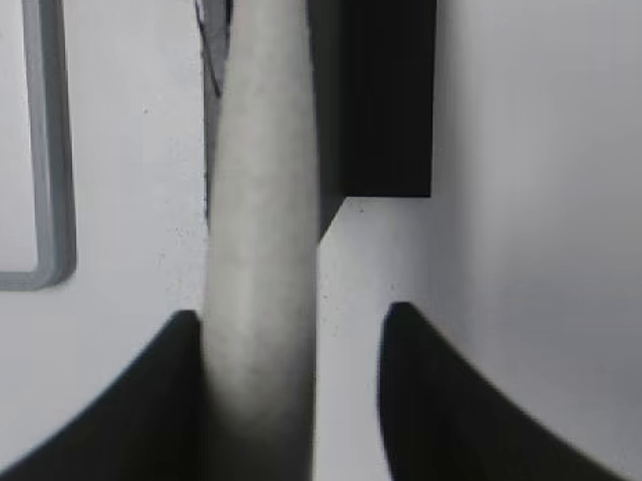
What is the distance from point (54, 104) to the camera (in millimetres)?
242

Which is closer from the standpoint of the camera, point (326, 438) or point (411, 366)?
point (411, 366)

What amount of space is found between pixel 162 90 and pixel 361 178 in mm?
77

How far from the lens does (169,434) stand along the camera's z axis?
9.3 cm

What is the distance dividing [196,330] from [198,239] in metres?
0.144

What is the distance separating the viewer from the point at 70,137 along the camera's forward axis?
247 millimetres

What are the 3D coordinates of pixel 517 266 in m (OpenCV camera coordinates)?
(0.069, 0.009, 0.240)

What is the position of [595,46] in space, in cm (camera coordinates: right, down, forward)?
(8.9, -6.3, 22.4)

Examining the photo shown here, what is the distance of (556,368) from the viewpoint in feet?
0.807

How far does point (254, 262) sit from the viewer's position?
98 mm

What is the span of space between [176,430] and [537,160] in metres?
0.173

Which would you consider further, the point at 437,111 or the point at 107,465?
the point at 437,111

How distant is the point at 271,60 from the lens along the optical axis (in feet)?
0.334

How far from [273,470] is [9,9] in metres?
0.205

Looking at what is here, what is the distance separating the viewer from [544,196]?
0.771 feet

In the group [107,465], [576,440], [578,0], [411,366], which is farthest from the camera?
[576,440]

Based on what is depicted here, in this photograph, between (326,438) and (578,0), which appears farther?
(326,438)

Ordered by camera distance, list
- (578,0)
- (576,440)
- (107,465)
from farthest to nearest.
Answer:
(576,440)
(578,0)
(107,465)

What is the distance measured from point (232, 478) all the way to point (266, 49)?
0.063 meters

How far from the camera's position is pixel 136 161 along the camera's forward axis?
246mm

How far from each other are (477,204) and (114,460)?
0.602 ft

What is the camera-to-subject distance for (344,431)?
259mm

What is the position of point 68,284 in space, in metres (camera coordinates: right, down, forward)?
(-0.096, 0.017, 0.257)
